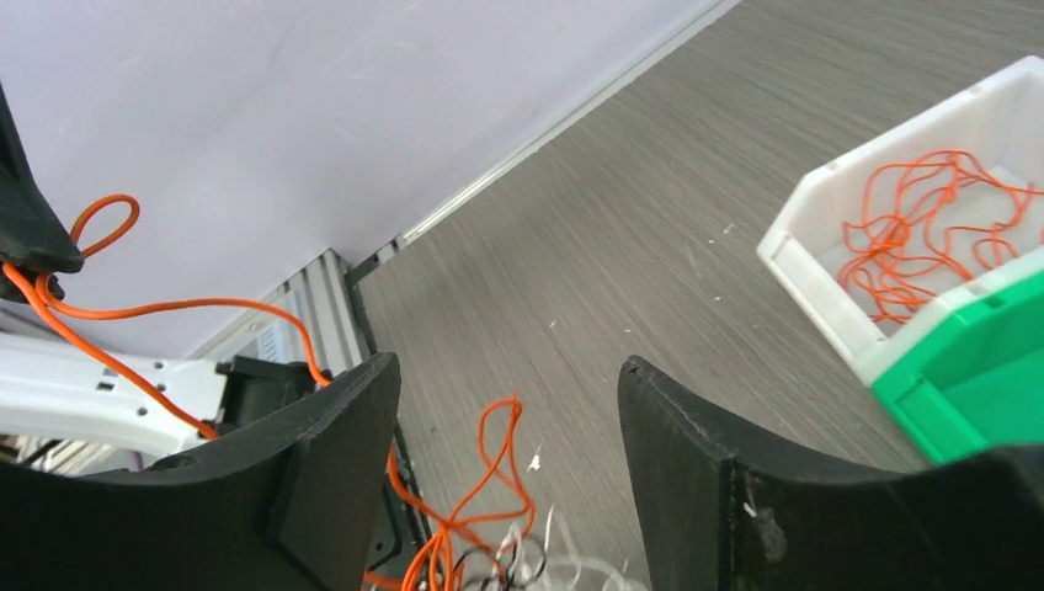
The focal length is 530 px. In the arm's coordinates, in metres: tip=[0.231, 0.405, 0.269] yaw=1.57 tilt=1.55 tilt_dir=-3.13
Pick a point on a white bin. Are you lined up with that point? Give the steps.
White bin: pixel (987, 122)
Going straight down, the gripper lands at: (682, 558)
Error right in the picture ≈ 0.242 m
Error up in the picture ≈ 0.209 m
Picture right, in the arm's axes = (cos(yaw), sin(yaw)) = (cos(1.57), sin(1.57)) = (0.001, 1.000)
Picture up, in the arm's axes = (-sin(yaw), cos(yaw)) = (-1.000, 0.001)
Move = error right · picture right + error up · picture up = 0.242 · (0.001, 1.000) + 0.209 · (-1.000, 0.001) = (-0.209, 0.242) m
Target = tip + move = (0.231, 0.405) + (-0.209, 0.242) = (0.022, 0.647) m
Distance to move = √((-0.209)² + 0.242²) = 0.320 m
Lined up (within 0.02 m)? 0.320 ≥ 0.02, so no
